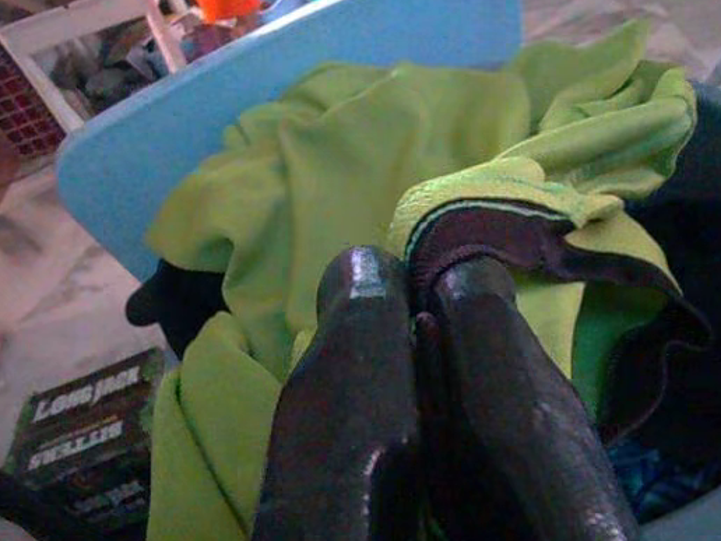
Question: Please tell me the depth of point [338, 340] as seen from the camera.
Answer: approx. 0.067 meters

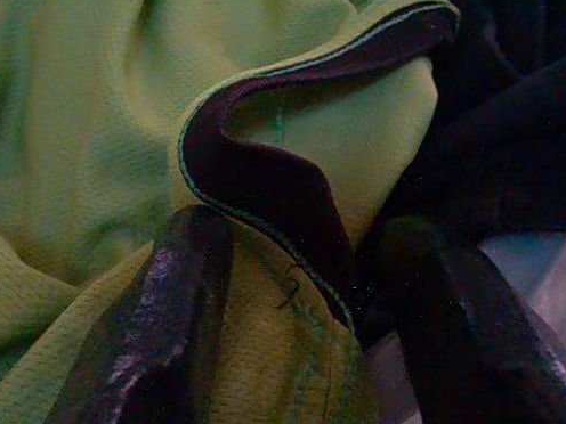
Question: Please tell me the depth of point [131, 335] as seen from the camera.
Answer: approx. 0.061 meters

